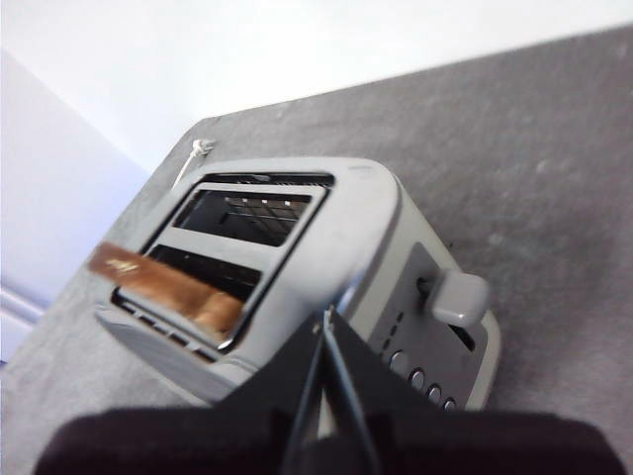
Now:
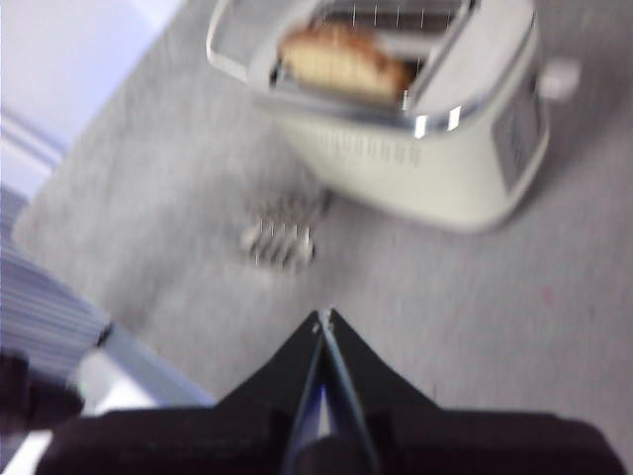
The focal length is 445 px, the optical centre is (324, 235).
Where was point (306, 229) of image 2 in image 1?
hidden
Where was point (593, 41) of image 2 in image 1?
[556, 192]
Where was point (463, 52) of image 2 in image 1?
[302, 272]
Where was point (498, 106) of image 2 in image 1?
hidden
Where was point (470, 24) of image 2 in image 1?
[317, 227]
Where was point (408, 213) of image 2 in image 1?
hidden
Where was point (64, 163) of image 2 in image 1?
[25, 343]
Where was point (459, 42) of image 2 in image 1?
[301, 254]
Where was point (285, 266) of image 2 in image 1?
out of view
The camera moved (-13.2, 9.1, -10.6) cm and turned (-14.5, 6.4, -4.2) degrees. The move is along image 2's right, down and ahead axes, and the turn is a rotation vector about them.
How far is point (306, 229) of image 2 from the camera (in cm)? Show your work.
In image 1: hidden, so can't triangulate
Depth by eye ≈ 53.9 cm
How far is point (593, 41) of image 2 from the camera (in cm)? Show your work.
In image 1: (556, 192)
Lens distortion: small
With the camera's turn undone = (556, 192) rotated by (14.5, -6.4, 4.2) degrees = (513, 94)
Disparity in x = 513 − 593 = -80 px
Pixels from centre = 513 − 324 = 189 px
Depth = (focal length × move right − pixels from centre × move ahead) / disparity = (445 × (-13.2) − 189 × (-10.6)) / (-80) = (-5874 − (-2003.4)) / (-80) = -3870.6 / (-80) = 48.4 cm
